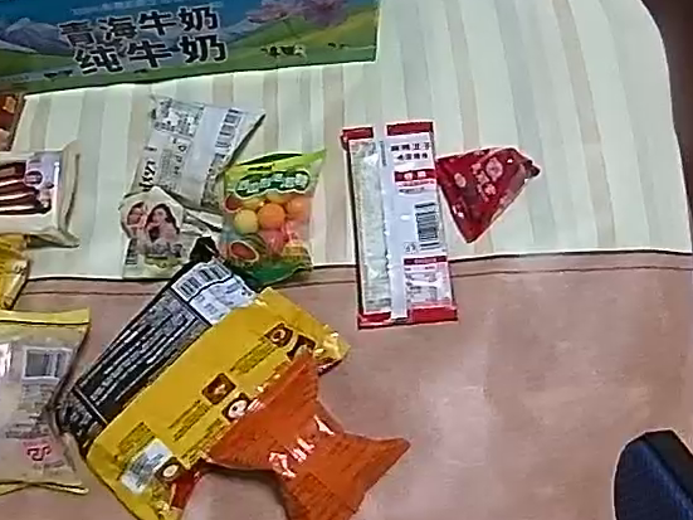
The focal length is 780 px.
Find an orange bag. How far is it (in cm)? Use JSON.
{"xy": [311, 453], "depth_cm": 45.0}
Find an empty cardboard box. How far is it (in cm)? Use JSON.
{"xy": [161, 24], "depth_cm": 51.9}
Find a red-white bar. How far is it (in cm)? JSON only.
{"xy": [400, 226], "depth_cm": 54.4}
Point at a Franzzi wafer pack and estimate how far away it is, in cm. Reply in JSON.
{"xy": [8, 194], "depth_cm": 52.2}
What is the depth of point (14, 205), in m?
0.517
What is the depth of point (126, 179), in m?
0.534
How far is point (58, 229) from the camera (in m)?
0.509
